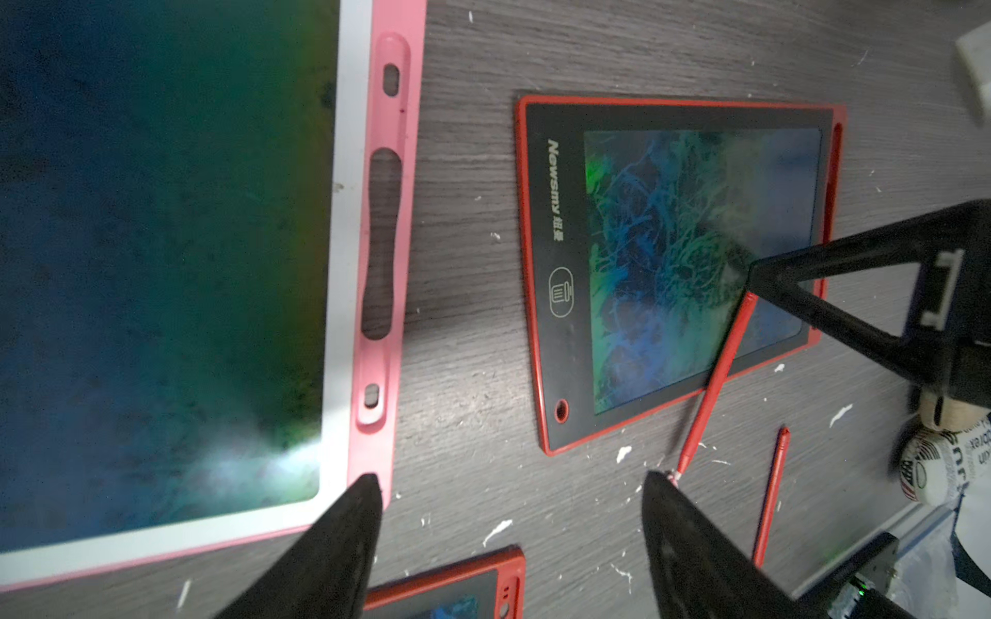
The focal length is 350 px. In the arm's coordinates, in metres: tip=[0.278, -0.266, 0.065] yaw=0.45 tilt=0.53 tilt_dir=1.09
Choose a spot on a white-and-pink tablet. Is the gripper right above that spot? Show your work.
White-and-pink tablet: at (344, 215)
Spot straight below the gripper: (449, 417)
Gap right in the image ≈ -0.033 m
Gap up in the image ≈ 0.072 m
Image right, in the arm's axes = (cos(yaw), sin(yaw)) = (cos(0.45), sin(0.45)) = (0.900, 0.435)
Image up, in the arm's axes = (-sin(yaw), cos(yaw)) = (-0.435, 0.900)
Move = gap right · image right + gap up · image up = -0.033 · (0.900, 0.435) + 0.072 · (-0.435, 0.900) = (-0.061, 0.050) m
New position = tip + move = (0.278, -0.266) + (-0.061, 0.050) = (0.217, -0.216) m
Distance to move = √((-0.061)² + 0.050²) = 0.079 m
Lined up (within 0.02 m)? 0.079 ≥ 0.02, so no
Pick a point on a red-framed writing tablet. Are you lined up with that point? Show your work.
Red-framed writing tablet: at (555, 215)
Spot straight below the gripper: (449, 417)
Gap right in the image ≈ 0.045 m
Gap up in the image ≈ 0.074 m
Image right, in the arm's axes = (cos(yaw), sin(yaw)) = (cos(0.45), sin(0.45)) = (0.900, 0.435)
Image up, in the arm's axes = (-sin(yaw), cos(yaw)) = (-0.435, 0.900)
Move = gap right · image right + gap up · image up = 0.045 · (0.900, 0.435) + 0.074 · (-0.435, 0.900) = (0.008, 0.086) m
New position = tip + move = (0.278, -0.266) + (0.008, 0.086) = (0.286, -0.180) m
Distance to move = √(0.008² + 0.086²) = 0.086 m
Lined up (within 0.02 m)? 0.086 ≥ 0.02, so no
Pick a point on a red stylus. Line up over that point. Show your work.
Red stylus: at (718, 371)
Spot straight below the gripper: (449, 417)
Gap right in the image ≈ 0.155 m
Gap up in the image ≈ -0.004 m
Image right, in the arm's axes = (cos(yaw), sin(yaw)) = (cos(0.45), sin(0.45)) = (0.900, 0.435)
Image up, in the arm's axes = (-sin(yaw), cos(yaw)) = (-0.435, 0.900)
Move = gap right · image right + gap up · image up = 0.155 · (0.900, 0.435) + (-0.004) · (-0.435, 0.900) = (0.141, 0.064) m
New position = tip + move = (0.278, -0.266) + (0.141, 0.064) = (0.419, -0.202) m
Distance to move = √(0.141² + 0.064²) = 0.155 m
Lined up before the move (within 0.02 m)? 0.155 ≥ 0.02, so no
